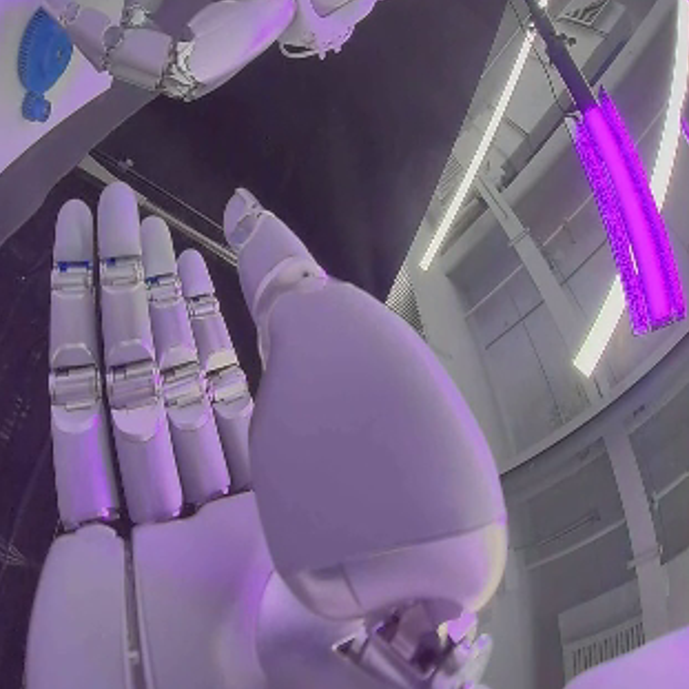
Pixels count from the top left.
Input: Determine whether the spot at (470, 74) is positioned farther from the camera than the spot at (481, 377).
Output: No.
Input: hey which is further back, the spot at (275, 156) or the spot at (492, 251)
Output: The spot at (492, 251).
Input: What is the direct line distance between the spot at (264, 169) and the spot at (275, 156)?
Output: 61mm.
